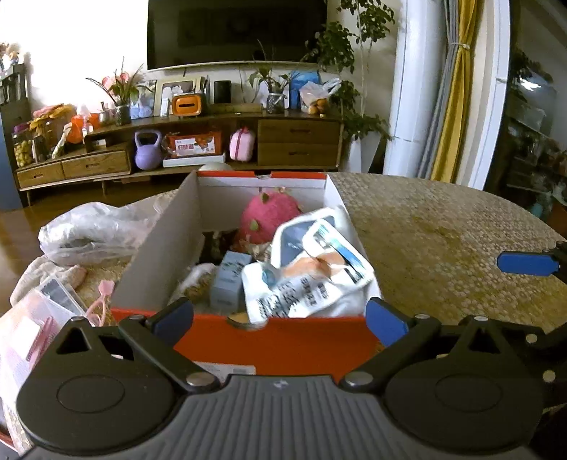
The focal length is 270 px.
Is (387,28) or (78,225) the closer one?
(78,225)

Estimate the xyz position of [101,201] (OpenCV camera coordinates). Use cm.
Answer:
(-121.3, -19.7, 149.9)

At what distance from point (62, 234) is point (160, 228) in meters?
0.21

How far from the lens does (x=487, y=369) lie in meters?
0.05

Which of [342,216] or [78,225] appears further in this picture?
[78,225]

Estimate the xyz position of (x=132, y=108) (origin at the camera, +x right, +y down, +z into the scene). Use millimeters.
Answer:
(-1034, -841, 1513)

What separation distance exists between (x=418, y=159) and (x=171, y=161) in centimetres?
161.4

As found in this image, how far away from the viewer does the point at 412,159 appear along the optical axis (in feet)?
5.30

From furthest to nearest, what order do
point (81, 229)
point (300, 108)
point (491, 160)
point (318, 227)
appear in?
point (300, 108) → point (491, 160) → point (81, 229) → point (318, 227)

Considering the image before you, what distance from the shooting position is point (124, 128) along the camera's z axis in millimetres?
1365

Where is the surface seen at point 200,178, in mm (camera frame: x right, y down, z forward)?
(-128, -80, 400)

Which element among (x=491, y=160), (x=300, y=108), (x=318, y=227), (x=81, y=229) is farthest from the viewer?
(x=300, y=108)

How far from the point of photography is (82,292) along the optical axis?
11.87 inches

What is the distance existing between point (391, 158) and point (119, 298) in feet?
6.11

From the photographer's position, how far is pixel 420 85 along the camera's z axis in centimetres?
135.1

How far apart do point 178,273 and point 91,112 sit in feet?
6.36

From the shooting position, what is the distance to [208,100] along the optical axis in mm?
1563

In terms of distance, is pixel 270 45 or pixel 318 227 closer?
pixel 318 227

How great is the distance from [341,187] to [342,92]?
1.22 metres

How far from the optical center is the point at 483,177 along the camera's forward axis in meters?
1.37

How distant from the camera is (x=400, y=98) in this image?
1.50 meters

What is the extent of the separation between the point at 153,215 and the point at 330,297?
31.2cm

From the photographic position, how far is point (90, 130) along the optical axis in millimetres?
1391
